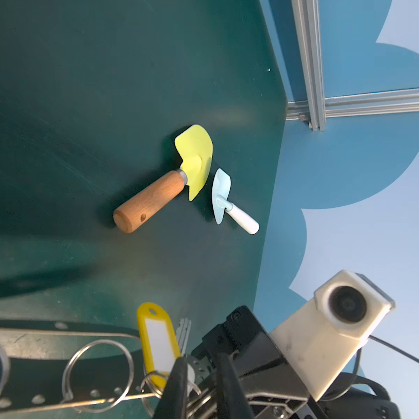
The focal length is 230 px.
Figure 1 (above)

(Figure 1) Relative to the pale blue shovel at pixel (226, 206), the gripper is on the left.
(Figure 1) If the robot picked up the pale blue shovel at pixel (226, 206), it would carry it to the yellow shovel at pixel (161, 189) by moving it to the left in the frame.
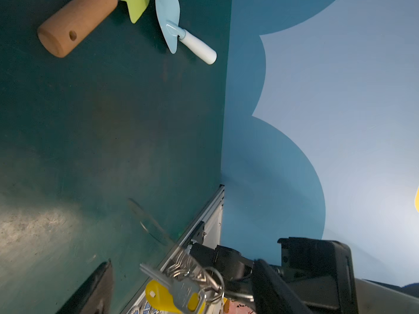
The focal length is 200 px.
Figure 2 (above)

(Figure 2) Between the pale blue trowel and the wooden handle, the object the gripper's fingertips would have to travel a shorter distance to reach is the wooden handle.
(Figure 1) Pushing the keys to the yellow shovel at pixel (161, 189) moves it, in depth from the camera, farther
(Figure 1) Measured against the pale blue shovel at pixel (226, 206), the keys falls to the left in the image.
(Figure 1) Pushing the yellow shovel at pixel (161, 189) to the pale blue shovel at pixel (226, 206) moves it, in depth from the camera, farther
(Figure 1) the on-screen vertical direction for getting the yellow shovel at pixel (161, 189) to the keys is down
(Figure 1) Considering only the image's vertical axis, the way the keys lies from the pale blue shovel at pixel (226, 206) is down.
